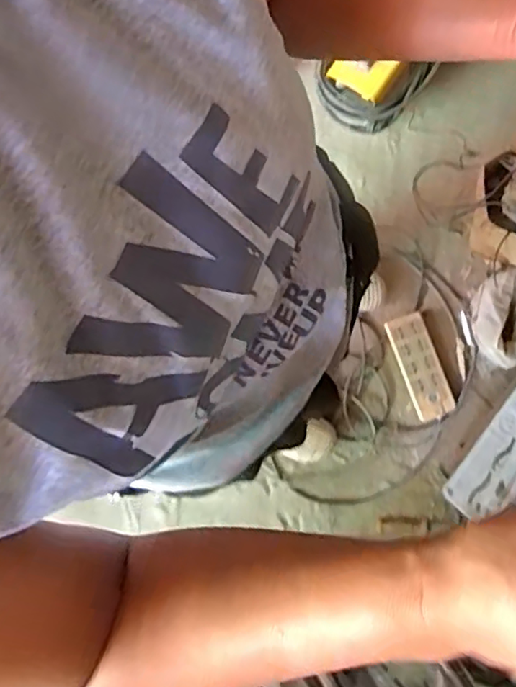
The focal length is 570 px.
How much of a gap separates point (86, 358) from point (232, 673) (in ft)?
0.63

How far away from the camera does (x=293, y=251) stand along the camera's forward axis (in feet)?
1.17

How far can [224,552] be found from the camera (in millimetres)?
361

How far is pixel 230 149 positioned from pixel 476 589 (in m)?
0.21

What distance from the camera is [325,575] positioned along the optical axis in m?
0.30

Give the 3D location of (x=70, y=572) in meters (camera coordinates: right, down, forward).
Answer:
(-0.092, 0.110, 0.351)

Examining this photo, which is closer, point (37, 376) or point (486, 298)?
point (37, 376)

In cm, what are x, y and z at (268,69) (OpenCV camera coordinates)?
(0.4, -12.0, 23.2)

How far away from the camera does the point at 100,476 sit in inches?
10.78

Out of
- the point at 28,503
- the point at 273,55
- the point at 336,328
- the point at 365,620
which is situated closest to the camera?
the point at 273,55

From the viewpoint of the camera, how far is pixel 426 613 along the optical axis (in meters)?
0.27

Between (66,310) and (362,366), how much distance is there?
45.42 inches

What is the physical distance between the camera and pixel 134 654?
0.34 m

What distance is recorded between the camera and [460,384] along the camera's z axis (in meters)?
1.28

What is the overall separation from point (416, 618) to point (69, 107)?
250 millimetres

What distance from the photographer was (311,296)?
14.43 inches

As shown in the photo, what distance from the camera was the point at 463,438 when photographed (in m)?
1.26

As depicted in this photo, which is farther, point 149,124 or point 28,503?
point 28,503

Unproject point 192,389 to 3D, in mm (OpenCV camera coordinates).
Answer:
(-28, 17, 285)

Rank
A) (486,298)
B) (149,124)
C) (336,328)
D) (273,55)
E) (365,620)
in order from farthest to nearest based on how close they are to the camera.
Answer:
1. (486,298)
2. (336,328)
3. (365,620)
4. (273,55)
5. (149,124)

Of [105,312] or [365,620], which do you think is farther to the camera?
[365,620]

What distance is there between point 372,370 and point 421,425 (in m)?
0.16

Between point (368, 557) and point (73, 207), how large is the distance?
20.6cm
